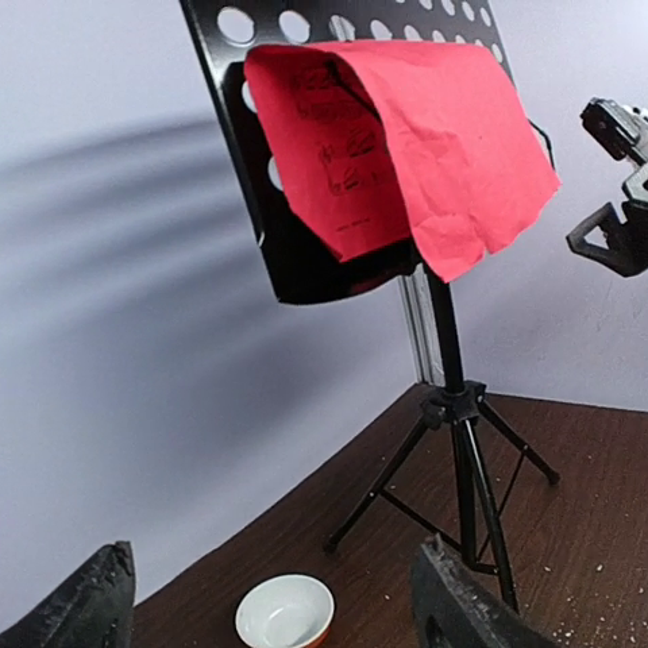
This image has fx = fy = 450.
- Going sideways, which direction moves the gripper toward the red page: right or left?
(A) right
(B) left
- A
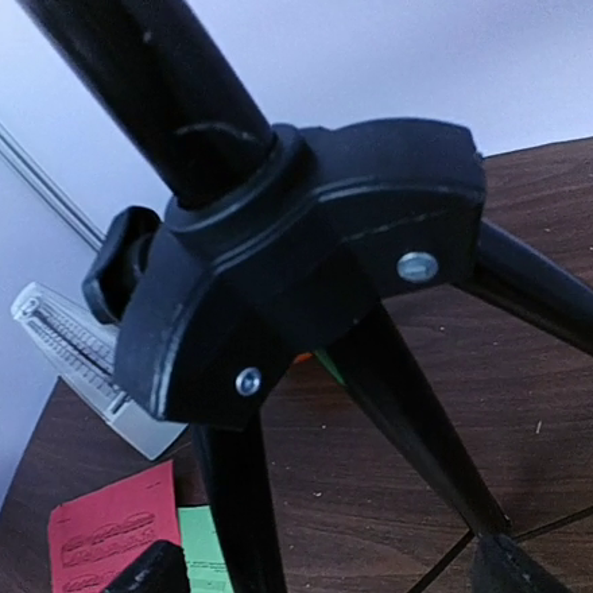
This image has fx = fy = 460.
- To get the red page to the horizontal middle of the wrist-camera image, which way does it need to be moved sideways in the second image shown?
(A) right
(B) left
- A
